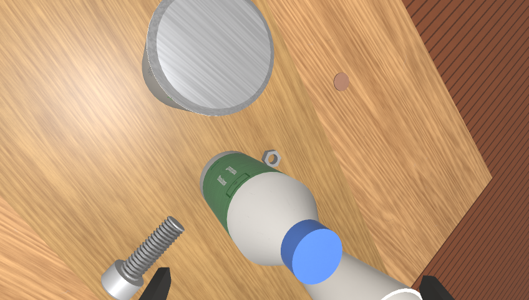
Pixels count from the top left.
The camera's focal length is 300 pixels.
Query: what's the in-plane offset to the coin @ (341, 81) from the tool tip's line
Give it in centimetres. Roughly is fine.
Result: right by 7; up by 1
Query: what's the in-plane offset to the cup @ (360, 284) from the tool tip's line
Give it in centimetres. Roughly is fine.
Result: right by 7; down by 13
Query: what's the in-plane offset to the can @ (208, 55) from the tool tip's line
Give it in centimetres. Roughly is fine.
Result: left by 4; up by 6
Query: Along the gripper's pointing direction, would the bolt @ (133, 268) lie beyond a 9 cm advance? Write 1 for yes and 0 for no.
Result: 1
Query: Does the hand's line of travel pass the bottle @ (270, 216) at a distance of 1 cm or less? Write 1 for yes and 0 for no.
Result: 0
